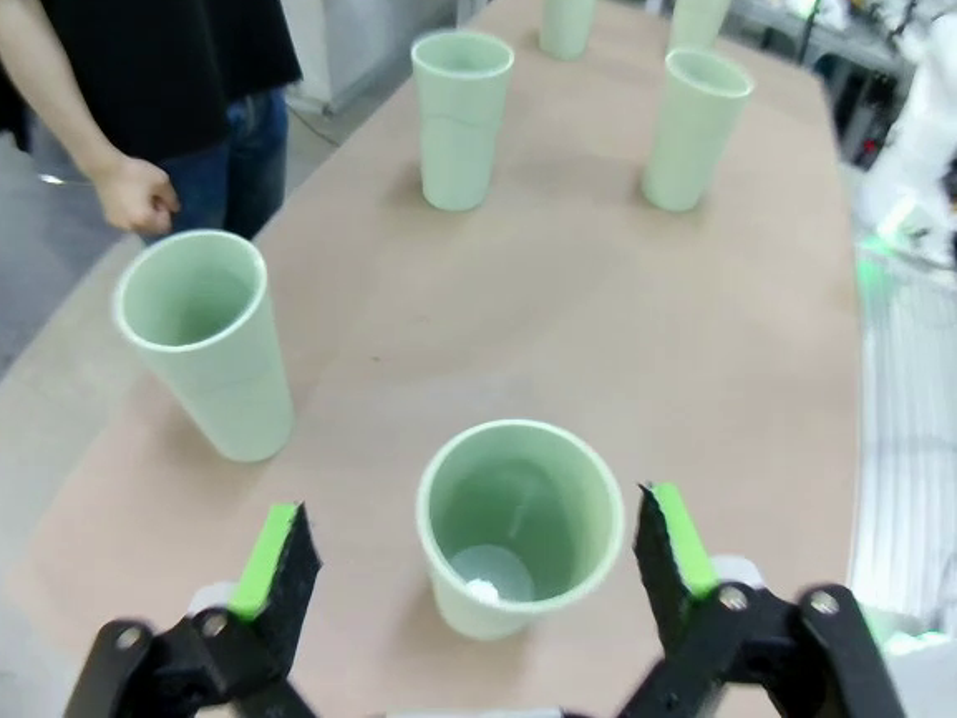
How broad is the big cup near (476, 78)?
7.2 cm
